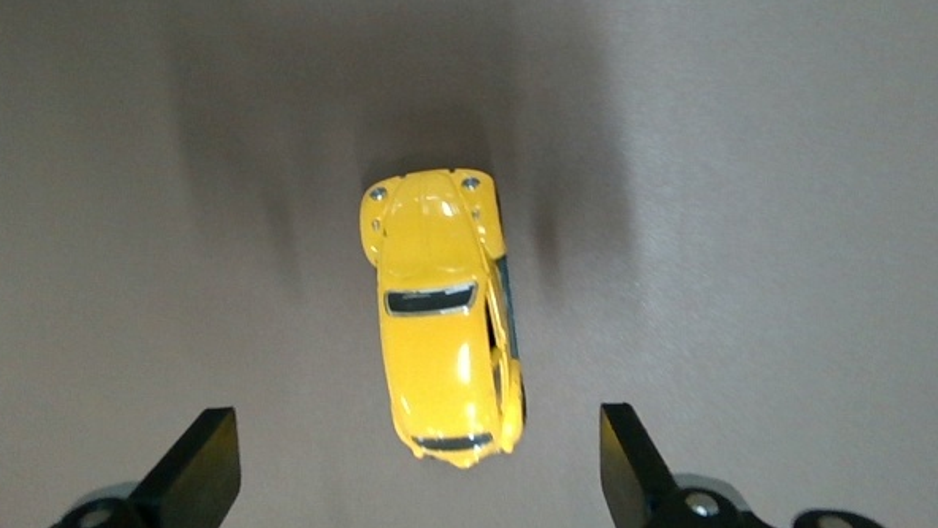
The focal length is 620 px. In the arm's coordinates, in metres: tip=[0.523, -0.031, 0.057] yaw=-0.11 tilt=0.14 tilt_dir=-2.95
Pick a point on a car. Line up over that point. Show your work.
Car: at (441, 314)
Where the gripper would land: (433, 381)
Error right in the picture: about 0.003 m
Error up in the picture: about 0.020 m
Picture right, in the arm's axes = (cos(yaw), sin(yaw)) = (cos(-0.11), sin(-0.11)) = (0.994, -0.110)
Picture up, in the arm's axes = (-sin(yaw), cos(yaw)) = (0.110, 0.994)
Move = error right * picture right + error up * picture up = 0.003 * (0.994, -0.110) + 0.020 * (0.110, 0.994) = (0.005, 0.020) m
Target = tip + move = (0.523, -0.031) + (0.005, 0.020) = (0.528, -0.011) m
Distance to move = sqrt(0.005^2 + 0.020^2) = 0.021 m
Lined up before moving (within 0.02 m)? 0.021 >= 0.02, so no
